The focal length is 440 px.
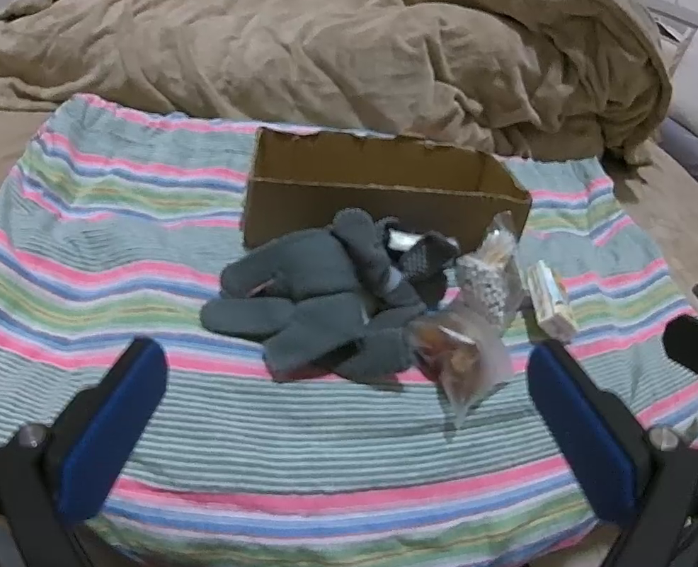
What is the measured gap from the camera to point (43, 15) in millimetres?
480

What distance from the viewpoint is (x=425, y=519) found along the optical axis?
249 mm

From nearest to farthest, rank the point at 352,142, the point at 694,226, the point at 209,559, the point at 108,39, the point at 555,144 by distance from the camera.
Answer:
the point at 209,559 → the point at 352,142 → the point at 108,39 → the point at 555,144 → the point at 694,226

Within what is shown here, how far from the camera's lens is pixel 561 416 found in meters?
0.096

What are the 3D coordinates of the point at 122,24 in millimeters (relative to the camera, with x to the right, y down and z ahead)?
(-341, -373, 495)

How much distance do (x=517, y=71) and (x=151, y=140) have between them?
1.669 feet

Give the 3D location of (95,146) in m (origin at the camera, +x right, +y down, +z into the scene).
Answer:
(-0.290, -0.148, 0.416)

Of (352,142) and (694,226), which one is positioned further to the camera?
(694,226)

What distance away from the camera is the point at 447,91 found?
543 millimetres

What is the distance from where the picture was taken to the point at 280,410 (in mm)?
263

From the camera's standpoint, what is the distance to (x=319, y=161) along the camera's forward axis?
441 millimetres

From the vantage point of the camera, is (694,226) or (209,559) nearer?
(209,559)

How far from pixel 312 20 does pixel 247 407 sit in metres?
0.545

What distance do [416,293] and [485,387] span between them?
0.309ft

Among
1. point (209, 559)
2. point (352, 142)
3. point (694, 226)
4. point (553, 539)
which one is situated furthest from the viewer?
point (694, 226)

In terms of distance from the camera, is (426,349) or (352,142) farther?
(352,142)

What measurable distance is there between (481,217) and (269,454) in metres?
0.259

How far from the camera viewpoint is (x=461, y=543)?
0.816ft

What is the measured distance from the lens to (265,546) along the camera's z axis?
0.712 ft

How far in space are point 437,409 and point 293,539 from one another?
0.130 meters

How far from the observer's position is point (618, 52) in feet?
1.615

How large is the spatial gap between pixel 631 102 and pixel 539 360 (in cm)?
74.4

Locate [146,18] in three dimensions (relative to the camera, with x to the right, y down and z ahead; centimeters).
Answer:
(-31.4, -39.5, 51.9)
